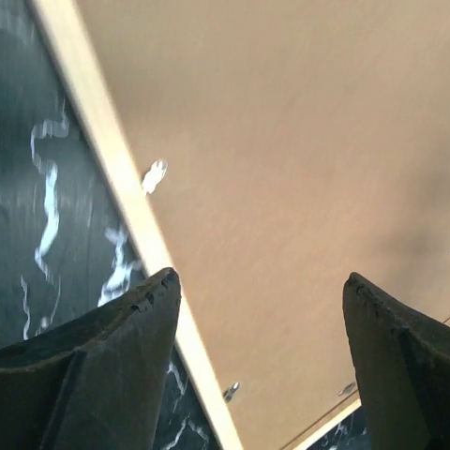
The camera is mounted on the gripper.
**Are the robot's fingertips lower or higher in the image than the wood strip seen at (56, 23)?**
The robot's fingertips are lower in the image.

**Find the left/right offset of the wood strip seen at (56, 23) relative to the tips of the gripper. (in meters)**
The TCP must translate sideways to align with the wood strip seen at (56, 23), by 0.088 meters to the left.

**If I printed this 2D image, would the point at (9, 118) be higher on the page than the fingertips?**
Yes.

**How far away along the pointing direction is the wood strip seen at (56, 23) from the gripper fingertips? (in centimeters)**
Along the gripper's pointing direction, the wood strip seen at (56, 23) lies ahead of the fingertips by 9.7 centimeters.

